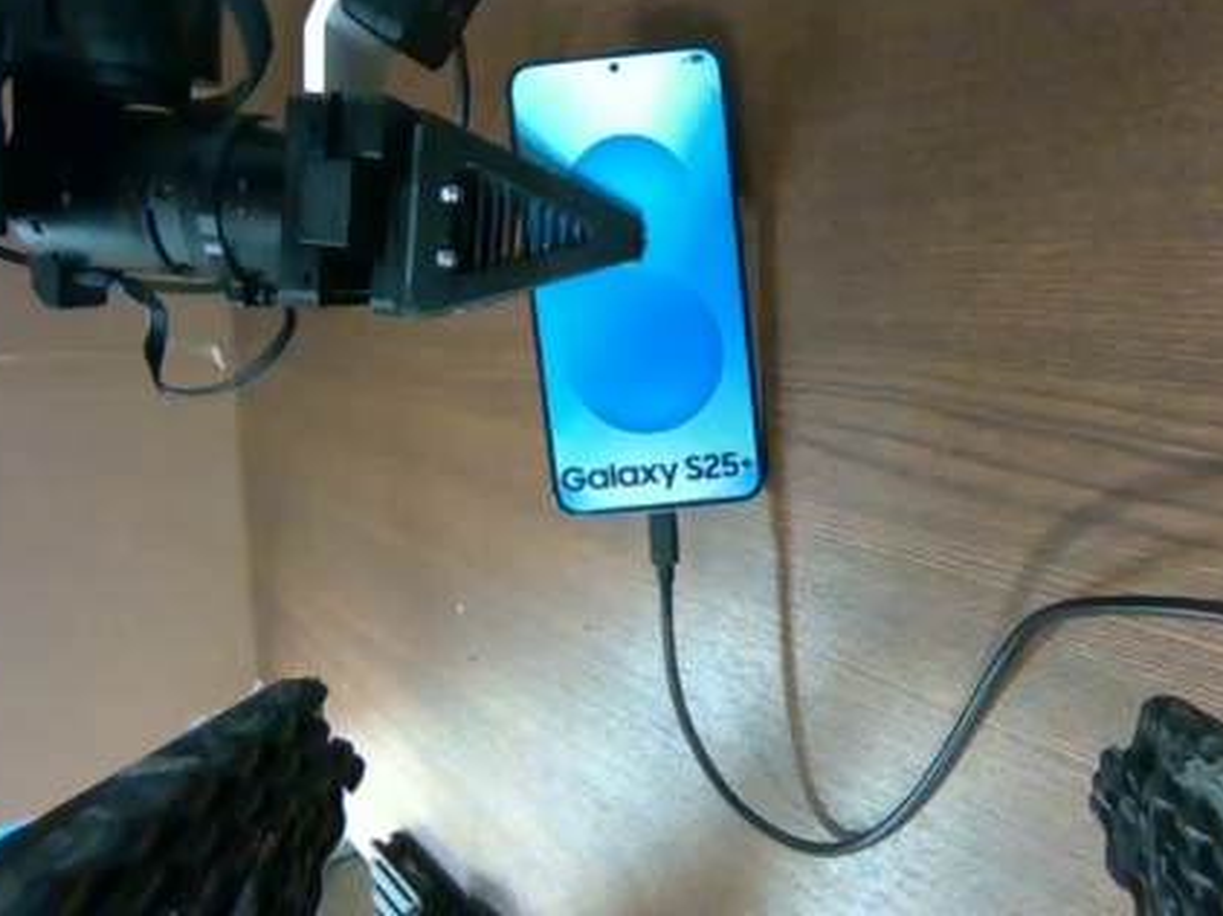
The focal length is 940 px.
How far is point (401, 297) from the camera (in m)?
0.302
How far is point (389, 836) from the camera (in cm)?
67.1
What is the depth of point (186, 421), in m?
0.862
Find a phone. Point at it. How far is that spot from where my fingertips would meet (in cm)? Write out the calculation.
Where the fingertips would meet: pixel (734, 737), depth ≈ 9.5 cm
Phone: pixel (618, 114), depth ≈ 32.5 cm
Ahead = object depth − fingertip depth = 32.5 − 9.5 = 23.0 cm
Right of the fingertips ≈ -4.0 cm
Down from the fingertips ≈ -13.1 cm
Straight-line distance = √(ahead² + right² + down²) = √(23.0² + (-4.0)² + (-13.1)²) = 26.8 cm
